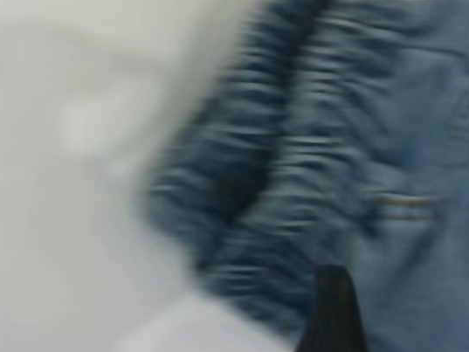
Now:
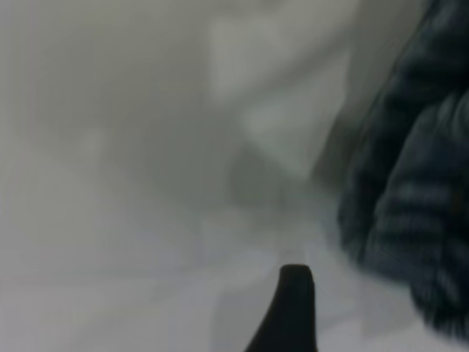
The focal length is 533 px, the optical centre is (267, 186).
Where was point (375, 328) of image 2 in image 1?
[173, 296]
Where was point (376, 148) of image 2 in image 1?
[190, 154]
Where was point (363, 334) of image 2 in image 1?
[163, 297]
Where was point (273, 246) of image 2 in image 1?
[112, 209]
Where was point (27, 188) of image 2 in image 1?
out of view
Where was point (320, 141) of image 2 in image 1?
[160, 149]
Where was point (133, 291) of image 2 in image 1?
[5, 206]
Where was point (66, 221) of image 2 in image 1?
out of view
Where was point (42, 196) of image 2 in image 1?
out of view
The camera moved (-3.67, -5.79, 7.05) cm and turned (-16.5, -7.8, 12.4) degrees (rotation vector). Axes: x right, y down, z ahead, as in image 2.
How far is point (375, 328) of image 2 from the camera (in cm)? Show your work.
In image 1: (173, 296)
Lens distortion: small
Without the rotation = (173, 296) rotated by (16.5, 7.8, -12.4) degrees = (256, 151)
Parallax in y = 151 - 328 = -177 px
Pixels from centre = 151 - 186 = -35 px
Depth = (focal length * move down - pixels from centre * move ahead) / parallax = (533 * (-5.79) - (-35) * 7.05) / (-177) = (-3086.07 - (-246.75)) / (-177) = -2839.32 / (-177) = 16.0 cm
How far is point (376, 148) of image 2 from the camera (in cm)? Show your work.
In image 1: (190, 154)
Lens distortion: small
Without the rotation = (190, 154) rotated by (16.5, 7.8, -12.4) degrees = (238, 6)
Parallax in y = 6 - 148 = -142 px
Pixels from centre = 6 - 186 = -180 px
Depth = (focal length * move down - pixels from centre * move ahead) / parallax = (533 * (-5.79) - (-180) * 7.05) / (-142) = (-3086.07 - (-1269)) / (-142) = -1817.07 / (-142) = 12.8 cm
